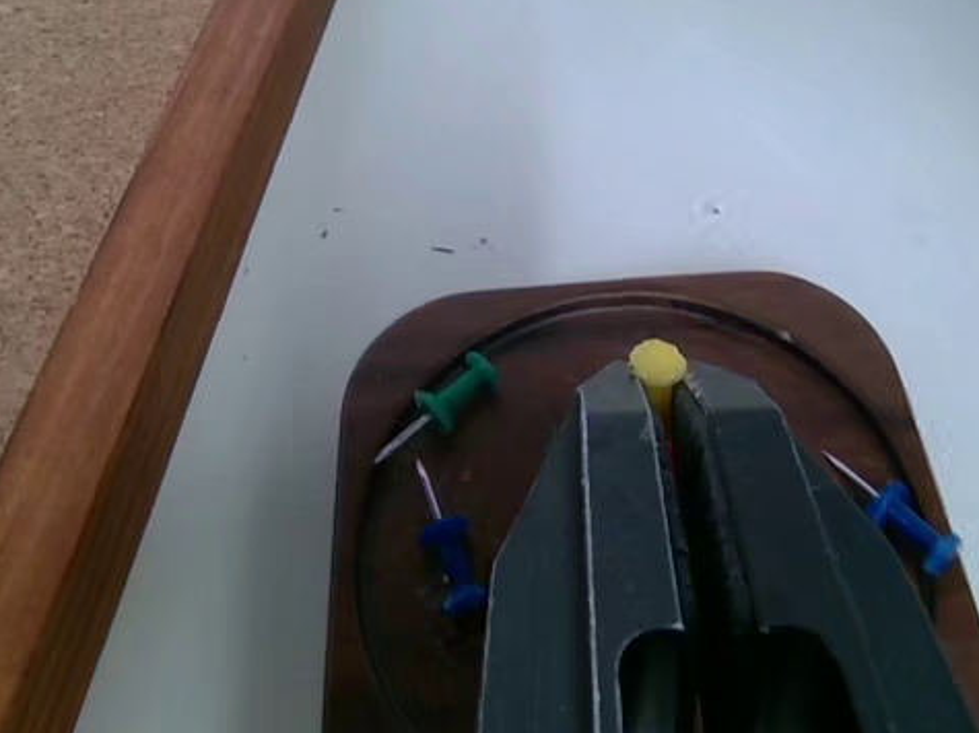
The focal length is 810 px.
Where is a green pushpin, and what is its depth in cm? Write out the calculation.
Position in the image: (456, 400)
Edge pixels: (390, 455), (487, 359)
Size in pixels = √((487 - 390)² + (455 - 359)²) = 136 px
Physical size ≈ 2.1 cm
Depth = focal length × physical size / size in pixels = 810 × 2.1 / 136 = 12.5 cm
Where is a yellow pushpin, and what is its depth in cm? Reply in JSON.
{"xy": [658, 361], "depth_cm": 9.6}
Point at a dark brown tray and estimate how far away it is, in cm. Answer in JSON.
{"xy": [382, 686], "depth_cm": 11.0}
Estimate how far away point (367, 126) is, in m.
0.173
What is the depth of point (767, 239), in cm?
16.1
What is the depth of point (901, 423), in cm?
12.9
